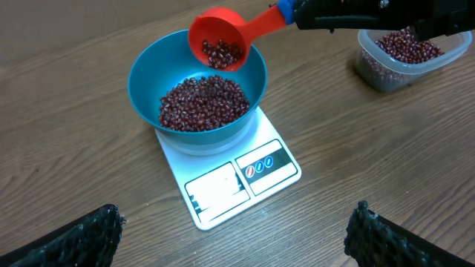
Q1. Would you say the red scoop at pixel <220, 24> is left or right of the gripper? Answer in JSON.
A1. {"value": "left"}

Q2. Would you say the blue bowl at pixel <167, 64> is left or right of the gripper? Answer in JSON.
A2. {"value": "left"}

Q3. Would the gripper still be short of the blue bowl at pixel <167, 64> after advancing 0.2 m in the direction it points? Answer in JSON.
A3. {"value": true}

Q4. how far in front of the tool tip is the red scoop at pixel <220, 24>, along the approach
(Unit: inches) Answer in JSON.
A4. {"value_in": 7.2}

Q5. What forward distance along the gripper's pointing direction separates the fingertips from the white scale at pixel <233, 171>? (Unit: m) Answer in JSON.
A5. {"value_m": 0.191}

